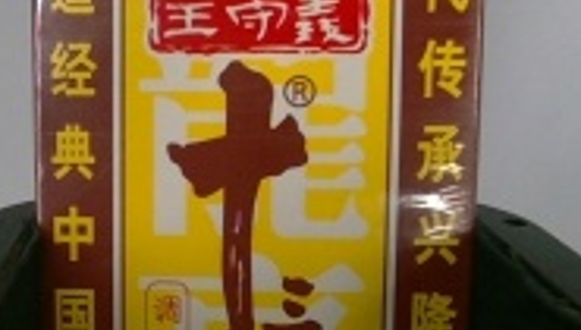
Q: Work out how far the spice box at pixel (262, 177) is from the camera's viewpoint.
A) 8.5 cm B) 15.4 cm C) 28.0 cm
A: A
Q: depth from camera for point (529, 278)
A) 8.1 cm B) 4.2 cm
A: A
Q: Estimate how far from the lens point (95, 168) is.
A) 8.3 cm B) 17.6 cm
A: A
